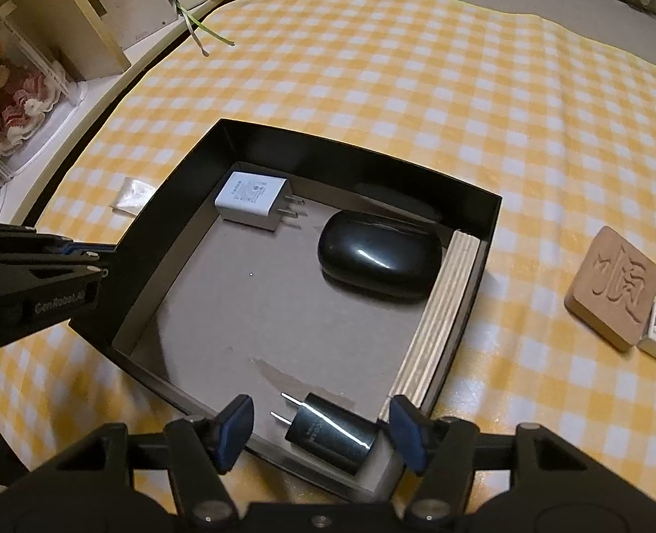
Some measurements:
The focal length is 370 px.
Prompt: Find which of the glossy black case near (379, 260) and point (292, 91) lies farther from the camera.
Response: point (292, 91)

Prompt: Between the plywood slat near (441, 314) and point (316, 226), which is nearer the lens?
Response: the plywood slat near (441, 314)

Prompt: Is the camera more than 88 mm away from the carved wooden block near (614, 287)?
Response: yes

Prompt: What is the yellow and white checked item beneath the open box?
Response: It is a tablecloth.

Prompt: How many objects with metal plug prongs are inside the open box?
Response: Two objects.

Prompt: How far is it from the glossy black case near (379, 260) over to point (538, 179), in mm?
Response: 172 mm

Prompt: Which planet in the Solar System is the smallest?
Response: Mercury is the smallest planet in the Solar System.

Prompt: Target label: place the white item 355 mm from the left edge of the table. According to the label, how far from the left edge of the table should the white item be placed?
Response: The white item should be placed 355 mm from the left edge of the table.

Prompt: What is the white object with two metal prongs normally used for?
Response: It is normally used to supply power from a wall socket to charge an electronic device.

